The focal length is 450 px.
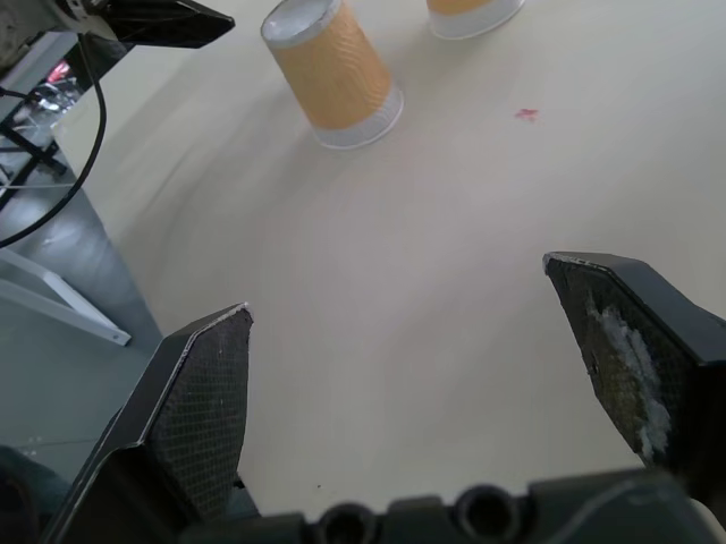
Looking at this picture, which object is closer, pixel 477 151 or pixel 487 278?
pixel 487 278

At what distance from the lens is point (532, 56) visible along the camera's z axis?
296 millimetres

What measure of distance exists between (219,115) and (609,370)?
40.3 centimetres

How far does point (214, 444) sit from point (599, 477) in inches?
2.27

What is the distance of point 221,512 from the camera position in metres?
0.071

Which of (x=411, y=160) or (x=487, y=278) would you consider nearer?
(x=487, y=278)

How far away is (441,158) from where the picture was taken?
28.0cm

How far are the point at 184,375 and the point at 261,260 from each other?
22.3cm

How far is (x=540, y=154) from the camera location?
0.831 feet

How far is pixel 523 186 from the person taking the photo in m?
0.246

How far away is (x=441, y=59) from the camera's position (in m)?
0.328

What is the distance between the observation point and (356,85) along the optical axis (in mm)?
284

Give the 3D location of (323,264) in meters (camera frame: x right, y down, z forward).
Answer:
(-0.020, -0.004, 0.268)

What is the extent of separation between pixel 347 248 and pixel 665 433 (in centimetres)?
21.4

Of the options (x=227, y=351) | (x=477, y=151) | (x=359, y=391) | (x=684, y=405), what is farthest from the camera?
(x=477, y=151)

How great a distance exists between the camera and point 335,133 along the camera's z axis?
31.2cm

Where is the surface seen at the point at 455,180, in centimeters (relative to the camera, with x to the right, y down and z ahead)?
(5.9, -5.4, 26.6)

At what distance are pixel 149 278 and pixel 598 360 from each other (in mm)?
309

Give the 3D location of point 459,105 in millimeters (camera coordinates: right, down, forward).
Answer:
(69, -111, 298)

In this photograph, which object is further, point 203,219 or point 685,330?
point 203,219

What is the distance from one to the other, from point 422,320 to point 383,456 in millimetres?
67

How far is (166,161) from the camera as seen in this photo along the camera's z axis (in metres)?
0.399

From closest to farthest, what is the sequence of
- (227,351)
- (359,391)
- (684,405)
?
(684,405)
(227,351)
(359,391)
